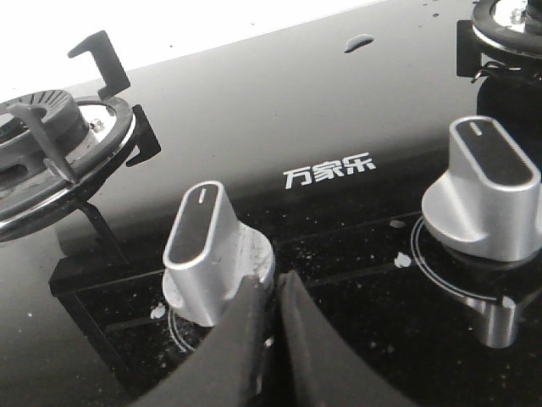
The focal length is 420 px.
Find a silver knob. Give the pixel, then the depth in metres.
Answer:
(210, 254), 0.131 metres

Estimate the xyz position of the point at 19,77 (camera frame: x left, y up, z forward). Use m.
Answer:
(0.333, 0.144, 0.556)

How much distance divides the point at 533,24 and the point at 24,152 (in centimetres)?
33.5

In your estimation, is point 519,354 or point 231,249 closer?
point 519,354

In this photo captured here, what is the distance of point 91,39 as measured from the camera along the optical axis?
0.353m

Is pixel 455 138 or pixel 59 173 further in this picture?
pixel 59 173

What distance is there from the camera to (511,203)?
0.118 metres

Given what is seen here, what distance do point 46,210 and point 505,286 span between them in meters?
0.247

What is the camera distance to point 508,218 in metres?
0.122

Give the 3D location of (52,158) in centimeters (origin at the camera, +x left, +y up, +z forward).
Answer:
(12.9, 1.7, 24.8)

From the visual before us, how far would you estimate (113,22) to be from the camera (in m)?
0.519

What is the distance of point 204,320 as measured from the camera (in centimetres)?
14.1

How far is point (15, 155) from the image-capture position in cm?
26.4

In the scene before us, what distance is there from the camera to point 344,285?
0.158m

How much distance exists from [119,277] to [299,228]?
0.087 metres

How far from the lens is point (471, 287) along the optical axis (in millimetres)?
143

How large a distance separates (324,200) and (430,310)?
2.96 inches

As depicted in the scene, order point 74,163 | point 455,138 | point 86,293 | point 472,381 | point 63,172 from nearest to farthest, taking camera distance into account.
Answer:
1. point 472,381
2. point 455,138
3. point 86,293
4. point 63,172
5. point 74,163
